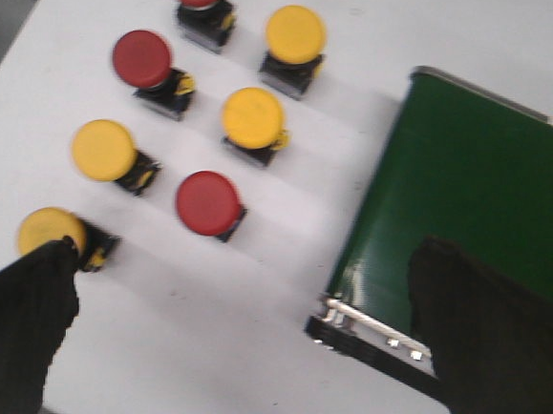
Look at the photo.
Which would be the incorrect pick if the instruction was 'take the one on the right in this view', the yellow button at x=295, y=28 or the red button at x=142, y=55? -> The red button
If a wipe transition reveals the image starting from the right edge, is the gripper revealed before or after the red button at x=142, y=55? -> Before
